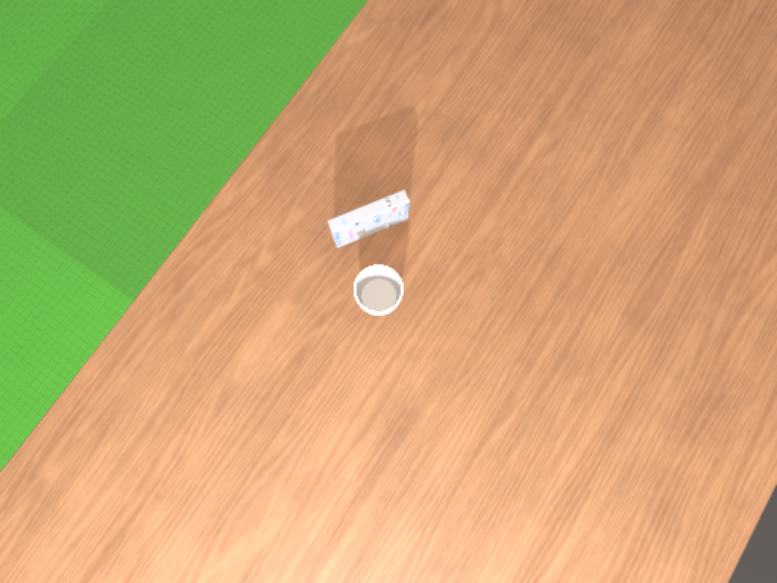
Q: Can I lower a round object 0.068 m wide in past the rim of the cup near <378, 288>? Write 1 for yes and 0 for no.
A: 0
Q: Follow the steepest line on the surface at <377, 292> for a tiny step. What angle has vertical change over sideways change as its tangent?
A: Approx. 0°
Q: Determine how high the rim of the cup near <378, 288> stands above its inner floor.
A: Approx. 0.032 m
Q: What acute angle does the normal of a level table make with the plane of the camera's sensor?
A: Approx. 78°
